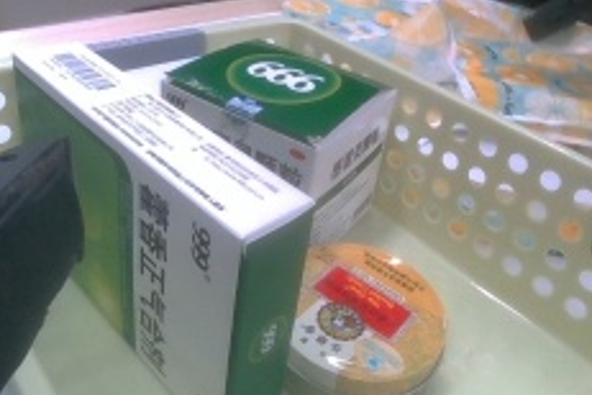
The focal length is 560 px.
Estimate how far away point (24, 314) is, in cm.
7.1
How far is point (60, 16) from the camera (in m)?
1.58
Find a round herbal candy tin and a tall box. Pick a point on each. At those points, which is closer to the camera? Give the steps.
Round herbal candy tin: pixel (367, 344), depth ~ 20.2 cm
Tall box: pixel (196, 219), depth ~ 15.6 cm
Depths: 15.6 < 20.2
Closer to the camera: tall box
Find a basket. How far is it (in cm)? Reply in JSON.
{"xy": [562, 357], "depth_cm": 23.6}
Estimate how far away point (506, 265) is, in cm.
25.5
